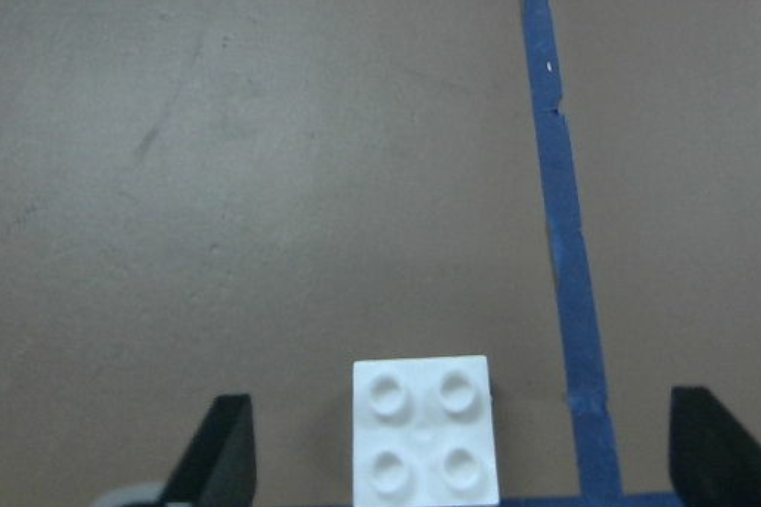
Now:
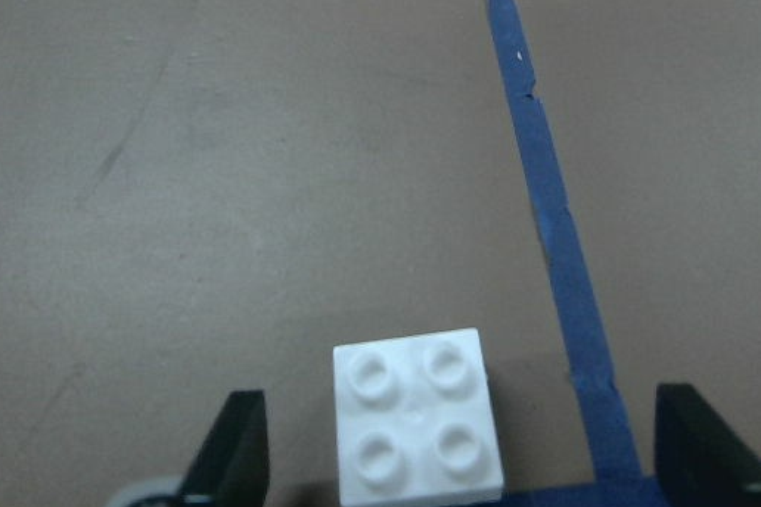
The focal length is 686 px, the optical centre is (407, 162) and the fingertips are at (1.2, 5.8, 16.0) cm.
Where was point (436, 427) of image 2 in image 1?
[443, 447]
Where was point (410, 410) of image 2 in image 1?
[420, 428]
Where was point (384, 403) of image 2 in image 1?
[397, 419]
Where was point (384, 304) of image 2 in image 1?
[400, 311]
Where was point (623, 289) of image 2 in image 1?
[624, 316]
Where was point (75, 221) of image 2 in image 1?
[113, 203]
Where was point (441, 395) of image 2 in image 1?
[449, 417]
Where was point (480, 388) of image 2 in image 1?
[484, 412]
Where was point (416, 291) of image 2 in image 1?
[431, 303]
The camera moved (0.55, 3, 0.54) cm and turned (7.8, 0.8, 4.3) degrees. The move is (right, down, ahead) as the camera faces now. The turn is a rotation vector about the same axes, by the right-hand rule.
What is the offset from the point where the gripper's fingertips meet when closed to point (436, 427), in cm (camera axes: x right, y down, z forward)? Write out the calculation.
Match in image 1: (443, 447)
Lens distortion: small
With the camera's turn undone = (443, 447) rotated by (-7.8, -0.8, -4.3) degrees = (462, 560)
Disparity in y = 560 − 427 = 133 px
Pixels from centre = 560 − 162 = 398 px
Depth = (focal length × move down − pixels from centre × move ahead) ÷ disparity = (686 × 3 − 398 × 0.54) ÷ 133 = (2058 − 214.92) ÷ 133 = 1843.08 ÷ 133 = 13.9 cm
Right of the camera = (x − centre x) × depth ÷ focal length = (436 − 407) × 13.9 ÷ 686 = 0.6 cm
Down from the camera = (y − centre y) × depth ÷ focal length = (427 − 162) × 13.9 ÷ 686 = 5.4 cm
From the fingertips = (right, down, depth) − fingertips = (0.6, 5.4, 13.9) − (1.2, 5.8, 16.0) = (-0.6, -0.4, -2.1) cm
Between the fingers? yes
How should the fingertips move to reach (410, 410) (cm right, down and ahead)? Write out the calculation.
Match in image 1: (420, 428)
Lens distortion: small
With the camera's turn undone = (420, 428) rotated by (-7.8, -0.8, -4.3) degrees = (436, 540)
Disparity in y = 540 − 410 = 130 px
Pixels from centre = 540 − 162 = 378 px
Depth = (focal length × move down − pixels from centre × move ahead) ÷ disparity = (686 × 3 − 378 × 0.54) ÷ 130 = (2058 − 204.12) ÷ 130 = 1853.88 ÷ 130 = 14.3 cm
Right of the camera = (x − centre x) × depth ÷ focal length = (410 − 407) × 14.3 ÷ 686 = 0.1 cm
Down from the camera = (y − centre y) × depth ÷ focal length = (410 − 162) × 14.3 ÷ 686 = 5.2 cm
From the fingertips = (right, down, depth) − fingertips = (0.1, 5.2, 14.3) − (1.2, 5.8, 16.0) = (-1.1, -0.6, -1.7) cm
Between the fingers? yes
